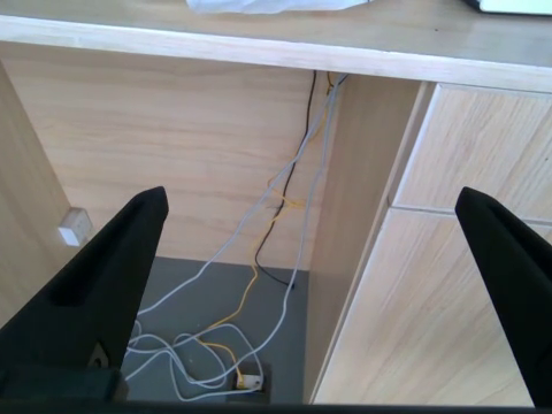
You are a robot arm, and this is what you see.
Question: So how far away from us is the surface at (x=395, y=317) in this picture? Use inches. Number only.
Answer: 18.9

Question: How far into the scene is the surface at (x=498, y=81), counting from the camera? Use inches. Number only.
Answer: 9.6

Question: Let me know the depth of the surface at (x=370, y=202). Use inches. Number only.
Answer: 15.5

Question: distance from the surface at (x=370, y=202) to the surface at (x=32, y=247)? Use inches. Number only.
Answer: 38.7

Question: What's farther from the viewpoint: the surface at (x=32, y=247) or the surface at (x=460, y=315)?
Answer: surface at (x=32, y=247)

